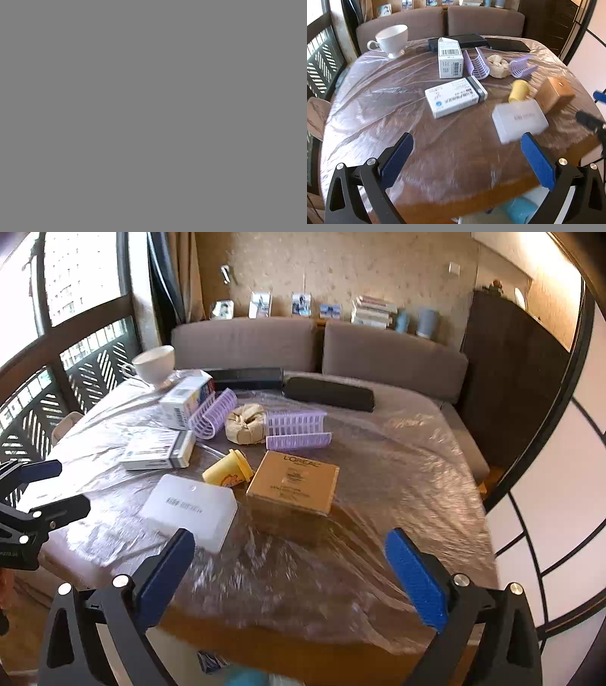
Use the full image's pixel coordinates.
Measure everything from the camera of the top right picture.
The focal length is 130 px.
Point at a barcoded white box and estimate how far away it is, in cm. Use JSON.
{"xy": [450, 60], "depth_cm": 21.2}
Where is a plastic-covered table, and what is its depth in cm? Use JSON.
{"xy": [383, 98], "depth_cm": 19.7}
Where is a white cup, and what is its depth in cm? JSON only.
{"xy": [391, 40], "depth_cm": 23.0}
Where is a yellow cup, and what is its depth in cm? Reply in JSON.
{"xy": [519, 90], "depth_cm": 19.8}
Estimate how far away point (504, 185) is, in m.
0.132
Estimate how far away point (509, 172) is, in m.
0.142
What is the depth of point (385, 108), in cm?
18.6
